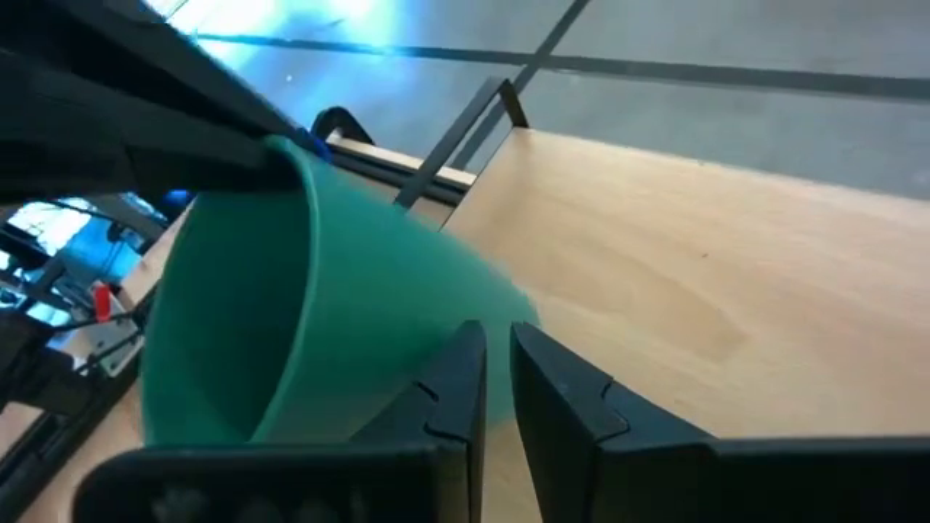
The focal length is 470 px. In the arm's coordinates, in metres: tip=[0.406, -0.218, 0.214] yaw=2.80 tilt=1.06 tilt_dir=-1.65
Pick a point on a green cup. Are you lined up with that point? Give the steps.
Green cup: pixel (317, 291)
Going straight down, the gripper lands at: (582, 430)
Offset right in the picture ≈ -0.021 m
Offset up in the picture ≈ -0.005 m (measured parallel to the ground, though from here the point appears above the landing spot)
Picture right, in the arm's axes = (cos(yaw), sin(yaw)) = (cos(2.80), sin(2.80)) = (-0.942, 0.335)
Picture up, in the arm's axes = (-sin(yaw), cos(yaw)) = (-0.335, -0.942)
Move = offset right × picture right + offset up × picture up = -0.021 × (-0.942, 0.335) + (-0.005) × (-0.335, -0.942) = (0.021, -0.002) m
Goal = tip + move = (0.406, -0.218) + (0.021, -0.002) = (0.427, -0.220) m
Distance to move = √(0.021² + (-0.002)²) = 0.021 m
Lined up (within 0.02 m)? 0.021 ≥ 0.02, so no
